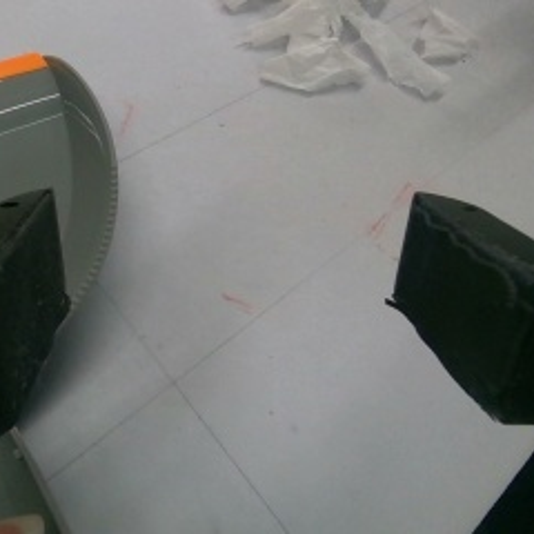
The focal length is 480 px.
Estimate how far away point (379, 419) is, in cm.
18.2
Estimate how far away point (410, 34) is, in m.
0.284
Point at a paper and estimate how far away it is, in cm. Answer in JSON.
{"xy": [446, 43], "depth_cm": 28.3}
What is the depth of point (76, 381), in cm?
17.2
